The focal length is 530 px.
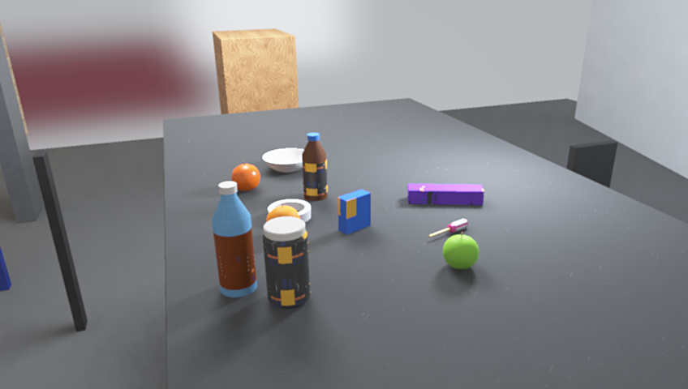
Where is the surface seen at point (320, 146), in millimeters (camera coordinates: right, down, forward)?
(-61, -122, 1333)

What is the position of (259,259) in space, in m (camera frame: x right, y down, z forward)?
(-0.174, 0.134, 1.081)

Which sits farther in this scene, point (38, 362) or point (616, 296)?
point (38, 362)

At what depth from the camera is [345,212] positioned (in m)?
1.163

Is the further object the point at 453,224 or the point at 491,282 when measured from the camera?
the point at 453,224

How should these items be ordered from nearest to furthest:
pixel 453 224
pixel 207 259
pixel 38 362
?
pixel 207 259 → pixel 453 224 → pixel 38 362

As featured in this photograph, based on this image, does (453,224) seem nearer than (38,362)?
Yes

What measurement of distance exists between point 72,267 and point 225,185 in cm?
175.6

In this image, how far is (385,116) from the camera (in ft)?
7.255

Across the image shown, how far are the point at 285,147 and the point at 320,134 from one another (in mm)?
197

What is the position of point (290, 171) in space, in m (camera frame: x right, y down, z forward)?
(-0.160, -0.068, 1.558)

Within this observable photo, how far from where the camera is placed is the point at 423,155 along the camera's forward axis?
1.709 m

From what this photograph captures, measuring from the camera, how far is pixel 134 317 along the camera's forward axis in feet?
8.170

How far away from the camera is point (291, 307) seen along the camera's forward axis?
0.912 m

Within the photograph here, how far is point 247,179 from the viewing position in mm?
1402

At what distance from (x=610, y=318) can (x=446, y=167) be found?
0.788m

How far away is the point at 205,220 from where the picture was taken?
126.4cm

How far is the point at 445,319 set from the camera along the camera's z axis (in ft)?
2.881

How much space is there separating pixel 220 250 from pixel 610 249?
79.1 cm

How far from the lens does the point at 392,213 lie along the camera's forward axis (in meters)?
1.284

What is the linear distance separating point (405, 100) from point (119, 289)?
5.709ft

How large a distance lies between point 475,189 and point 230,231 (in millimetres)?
676

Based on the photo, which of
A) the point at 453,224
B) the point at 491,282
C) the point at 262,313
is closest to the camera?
the point at 262,313
